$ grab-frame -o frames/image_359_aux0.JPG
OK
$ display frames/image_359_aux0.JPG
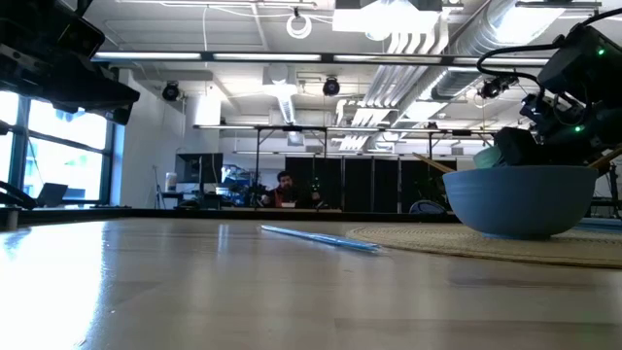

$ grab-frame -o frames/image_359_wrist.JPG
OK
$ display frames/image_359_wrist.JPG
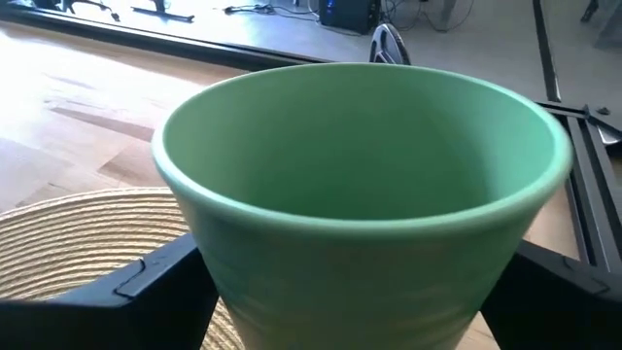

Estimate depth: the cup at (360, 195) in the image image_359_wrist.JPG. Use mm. 126 mm
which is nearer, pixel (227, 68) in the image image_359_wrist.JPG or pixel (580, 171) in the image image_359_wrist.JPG pixel (580, 171) in the image image_359_wrist.JPG
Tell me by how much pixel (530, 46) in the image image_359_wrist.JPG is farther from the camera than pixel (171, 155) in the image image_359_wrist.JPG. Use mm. 2455 mm
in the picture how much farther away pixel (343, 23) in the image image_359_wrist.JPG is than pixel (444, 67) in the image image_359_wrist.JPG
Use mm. 353 mm
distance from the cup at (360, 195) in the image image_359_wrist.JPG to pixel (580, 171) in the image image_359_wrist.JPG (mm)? 194 mm
